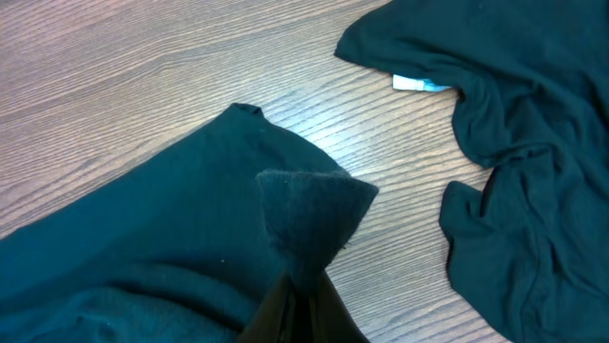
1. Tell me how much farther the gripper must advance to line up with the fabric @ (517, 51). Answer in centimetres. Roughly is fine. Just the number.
29
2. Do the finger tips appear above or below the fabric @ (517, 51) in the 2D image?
below
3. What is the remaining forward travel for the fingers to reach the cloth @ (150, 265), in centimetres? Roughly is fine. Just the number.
20
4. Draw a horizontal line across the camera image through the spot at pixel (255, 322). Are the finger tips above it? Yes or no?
yes
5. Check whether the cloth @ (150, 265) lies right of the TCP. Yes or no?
no
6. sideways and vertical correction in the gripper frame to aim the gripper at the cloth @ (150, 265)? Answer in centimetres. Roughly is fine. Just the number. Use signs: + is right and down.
[-17, 17]
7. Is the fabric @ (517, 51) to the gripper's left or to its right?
right
